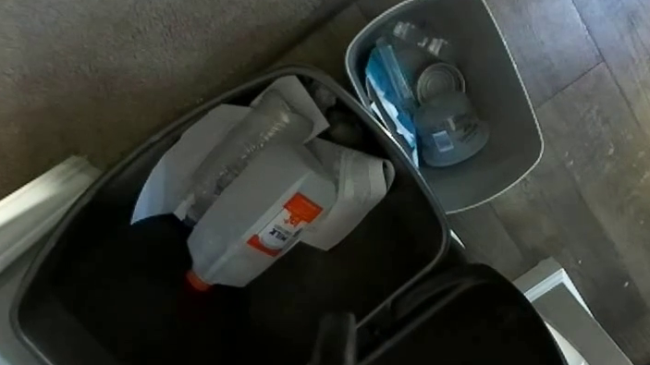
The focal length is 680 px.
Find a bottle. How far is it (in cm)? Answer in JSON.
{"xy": [275, 200], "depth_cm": 92.6}
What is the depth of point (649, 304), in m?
1.419
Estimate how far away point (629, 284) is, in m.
1.394
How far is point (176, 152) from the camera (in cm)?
98.7
